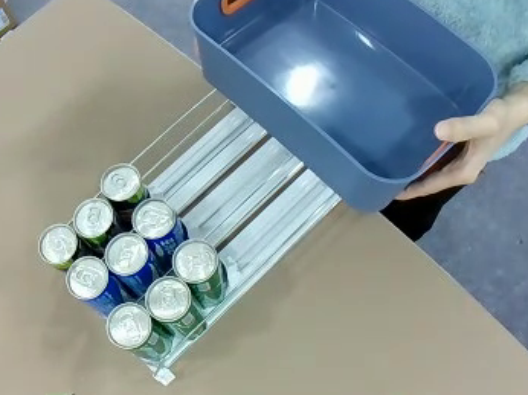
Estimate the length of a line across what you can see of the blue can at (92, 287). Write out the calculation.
Real span ≈ 4.6 cm
Endpoints: (80, 298), (111, 273)
Apparent span = sqrt((111 - 80)^2 + (298 - 273)^2) = 40 px
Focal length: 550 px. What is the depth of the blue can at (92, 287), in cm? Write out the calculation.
Distance = focal length * real span / apparent span = 550 * 4.6 / 40 = 63.2 cm
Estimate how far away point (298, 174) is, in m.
0.777
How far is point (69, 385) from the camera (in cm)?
73.1
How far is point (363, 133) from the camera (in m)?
0.558
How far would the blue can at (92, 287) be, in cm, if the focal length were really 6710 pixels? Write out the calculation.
Distance = focal length * real span / apparent span = 6710 * 4.6 / 40 = 771.6 cm
